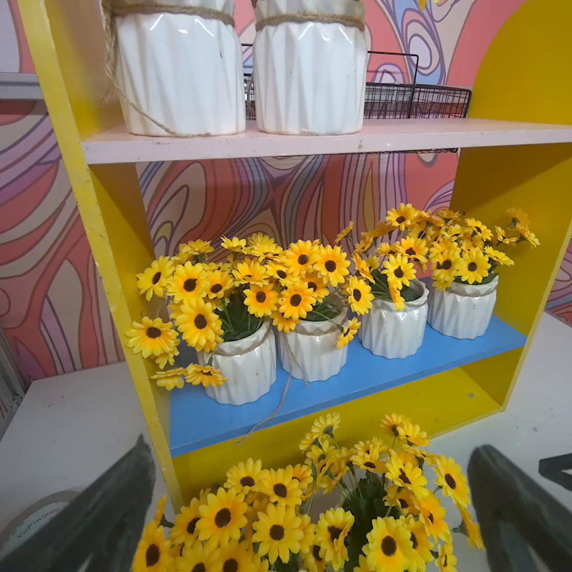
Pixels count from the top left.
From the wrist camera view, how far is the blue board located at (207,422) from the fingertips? around 28.6 cm
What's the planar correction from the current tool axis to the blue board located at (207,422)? left by 11.0 cm, then down by 19.4 cm
